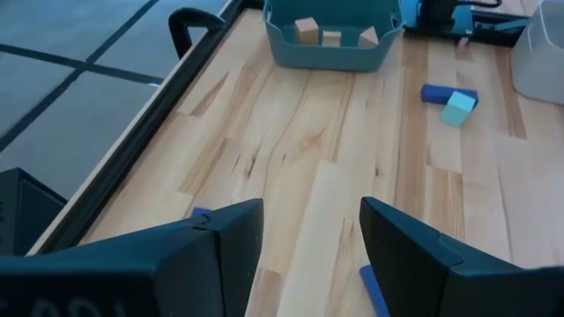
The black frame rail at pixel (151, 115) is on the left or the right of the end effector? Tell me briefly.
Relative to the gripper, the black frame rail at pixel (151, 115) is on the left.

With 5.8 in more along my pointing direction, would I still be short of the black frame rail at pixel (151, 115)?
yes

